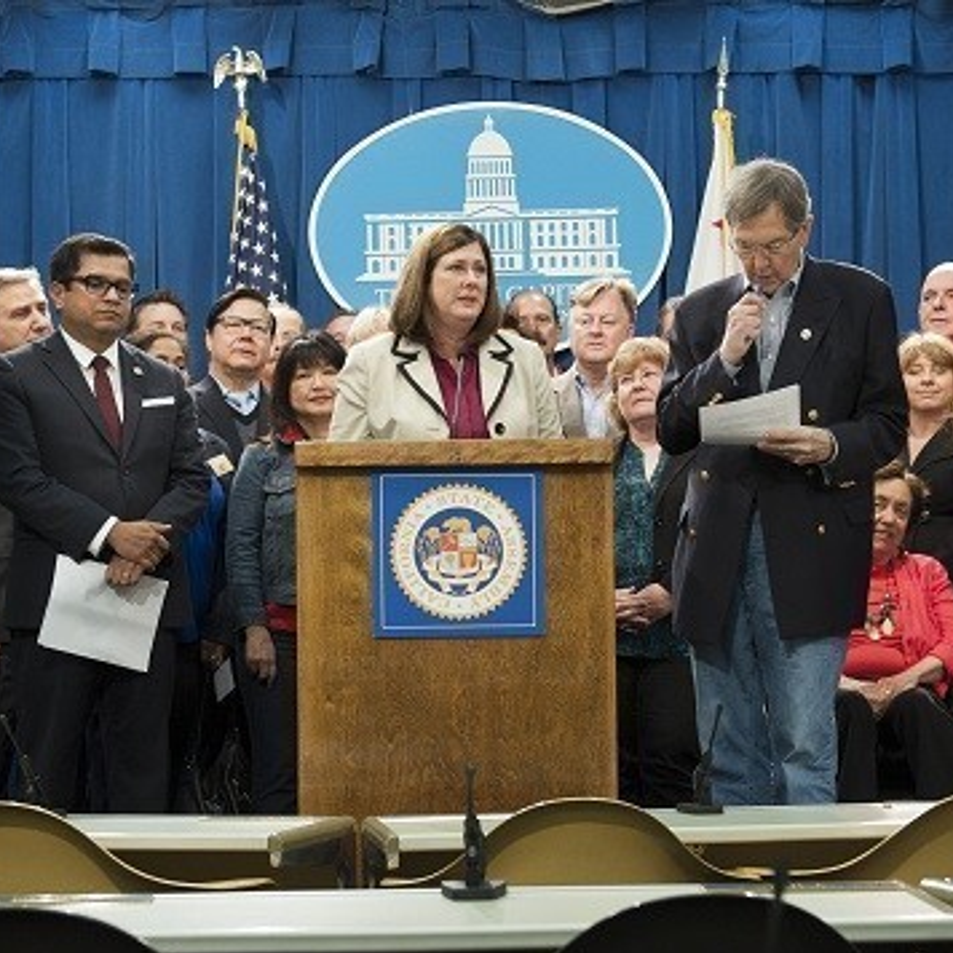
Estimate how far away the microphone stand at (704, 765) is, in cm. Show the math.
Endpoints: (715, 705), (714, 814)
Real size ~ 17.5 cm
Apparent size = sqrt((715 - 714)**2 + (814 - 705)**2) = 109 px
Focal length ~ 2220 px
Depth = focal length * real size / apparent size = 2220 * 17.5 / 109 = 356.4 cm
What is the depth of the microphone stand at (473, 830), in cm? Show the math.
Endpoints: (464, 768), (498, 899)
Real size ~ 14.7 cm
Apparent size = sqrt((498 - 464)**2 + (899 - 768)**2) = 135 px
Depth = focal length * real size / apparent size = 2220 * 14.7 / 135 = 241.7 cm
